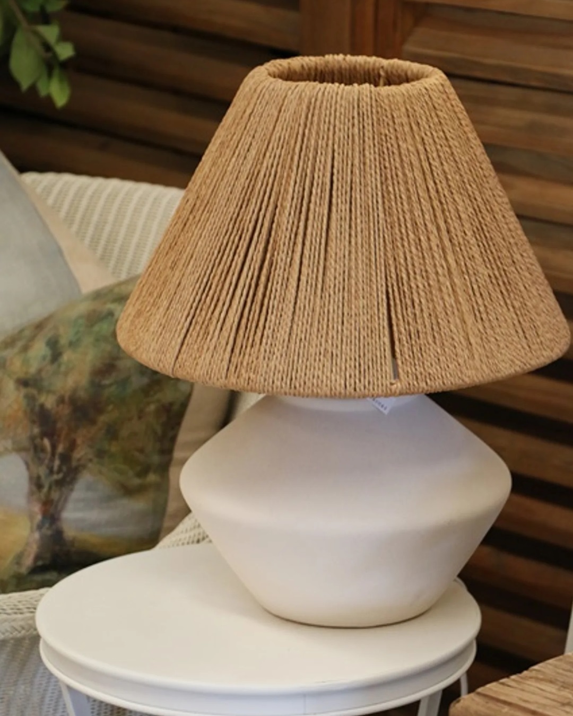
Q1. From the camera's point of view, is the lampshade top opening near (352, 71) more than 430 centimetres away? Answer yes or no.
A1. no

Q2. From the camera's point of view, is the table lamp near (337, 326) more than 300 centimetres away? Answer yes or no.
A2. no

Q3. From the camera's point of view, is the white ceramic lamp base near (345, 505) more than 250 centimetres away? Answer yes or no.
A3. no

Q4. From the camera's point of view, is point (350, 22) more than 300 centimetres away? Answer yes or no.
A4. no

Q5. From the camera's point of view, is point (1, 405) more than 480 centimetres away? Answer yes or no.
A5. no

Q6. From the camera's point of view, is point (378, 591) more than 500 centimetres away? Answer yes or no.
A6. no

